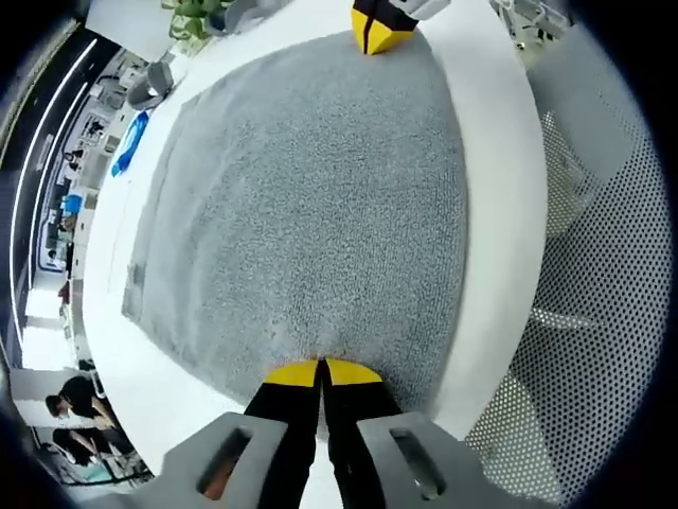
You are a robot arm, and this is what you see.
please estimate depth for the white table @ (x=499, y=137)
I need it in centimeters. approx. 10.0 centimeters
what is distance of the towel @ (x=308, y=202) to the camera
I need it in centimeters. approx. 13.7 centimeters
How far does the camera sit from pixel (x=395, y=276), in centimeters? approx. 11.4 centimeters
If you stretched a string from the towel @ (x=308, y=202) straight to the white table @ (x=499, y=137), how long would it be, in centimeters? approx. 13.8 centimeters
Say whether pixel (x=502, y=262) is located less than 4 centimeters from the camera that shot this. no
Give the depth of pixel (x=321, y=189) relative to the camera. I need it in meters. approx. 0.135 meters
